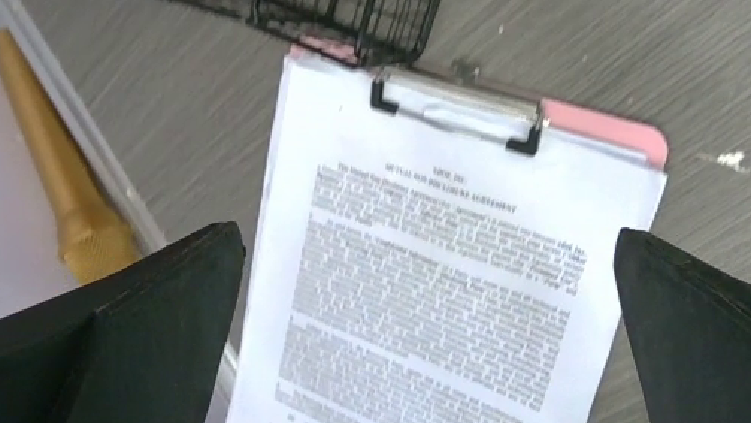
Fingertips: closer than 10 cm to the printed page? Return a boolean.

False

